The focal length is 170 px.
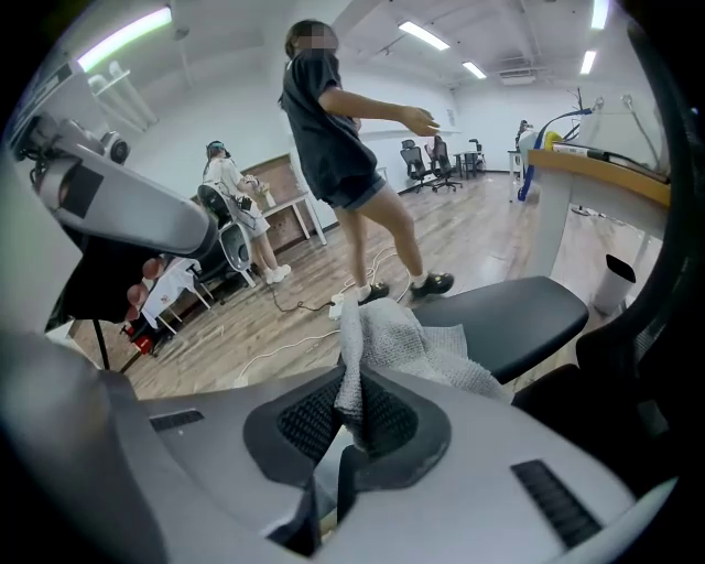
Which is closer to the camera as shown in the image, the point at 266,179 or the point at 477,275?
the point at 477,275

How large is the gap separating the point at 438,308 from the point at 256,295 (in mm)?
1983

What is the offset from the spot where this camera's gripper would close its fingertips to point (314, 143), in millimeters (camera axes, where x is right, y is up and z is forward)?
(-139, 564, 378)

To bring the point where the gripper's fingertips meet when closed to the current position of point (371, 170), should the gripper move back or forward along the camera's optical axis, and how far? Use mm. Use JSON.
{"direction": "forward", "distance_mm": 425}

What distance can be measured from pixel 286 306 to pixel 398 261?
1036 millimetres

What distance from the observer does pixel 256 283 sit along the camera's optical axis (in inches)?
77.93

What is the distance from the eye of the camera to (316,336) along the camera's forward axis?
1010mm

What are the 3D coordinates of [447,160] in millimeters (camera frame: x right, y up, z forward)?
(1804, 2438, 2541)

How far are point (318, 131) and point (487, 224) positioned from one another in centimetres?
185.5

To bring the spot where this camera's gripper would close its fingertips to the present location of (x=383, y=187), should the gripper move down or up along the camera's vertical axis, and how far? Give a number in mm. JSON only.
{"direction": "up", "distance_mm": 430}

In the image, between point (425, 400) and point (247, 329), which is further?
point (247, 329)

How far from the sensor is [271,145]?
1841 millimetres

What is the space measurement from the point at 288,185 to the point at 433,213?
223.3 centimetres

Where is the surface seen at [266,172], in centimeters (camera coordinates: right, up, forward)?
(-132.2, 167.8, 201.8)

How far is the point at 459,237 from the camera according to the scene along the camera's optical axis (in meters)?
1.409

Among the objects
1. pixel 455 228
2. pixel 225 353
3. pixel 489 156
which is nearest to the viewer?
pixel 225 353

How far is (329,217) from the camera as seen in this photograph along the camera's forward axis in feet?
9.026

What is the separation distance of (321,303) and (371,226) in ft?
5.087

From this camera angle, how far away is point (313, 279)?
160.4cm

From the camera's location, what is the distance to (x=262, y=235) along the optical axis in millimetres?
1577

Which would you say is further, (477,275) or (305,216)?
(305,216)

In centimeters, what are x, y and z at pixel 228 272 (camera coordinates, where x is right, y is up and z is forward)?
(-179.9, 18.0, 203.0)

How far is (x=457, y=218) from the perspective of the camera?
1.758m

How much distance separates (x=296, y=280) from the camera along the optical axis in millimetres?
1703

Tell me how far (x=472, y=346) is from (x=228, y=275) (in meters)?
2.730

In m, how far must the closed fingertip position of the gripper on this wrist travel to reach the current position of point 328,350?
0.863

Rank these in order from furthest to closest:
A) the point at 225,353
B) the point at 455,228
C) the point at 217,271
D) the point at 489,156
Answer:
the point at 489,156 > the point at 217,271 > the point at 455,228 > the point at 225,353
